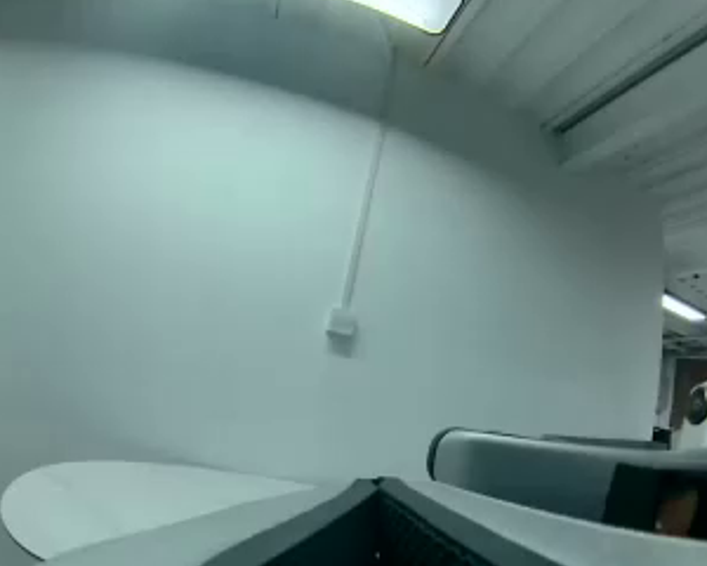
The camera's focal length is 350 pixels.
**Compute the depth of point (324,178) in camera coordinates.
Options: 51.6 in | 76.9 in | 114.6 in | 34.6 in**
51.6 in

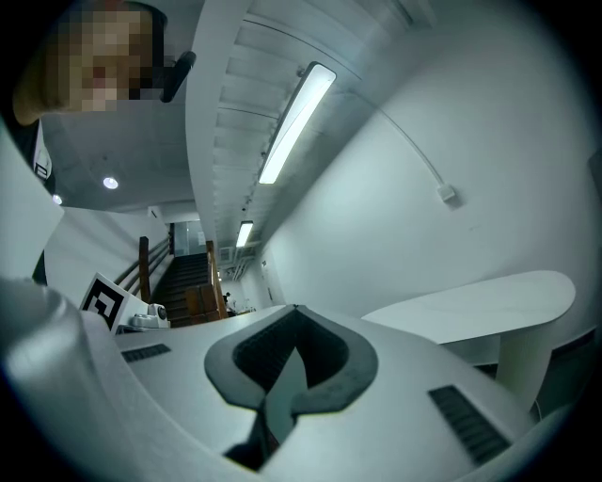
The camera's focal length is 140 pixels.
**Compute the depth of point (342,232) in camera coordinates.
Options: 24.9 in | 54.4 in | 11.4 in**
54.4 in

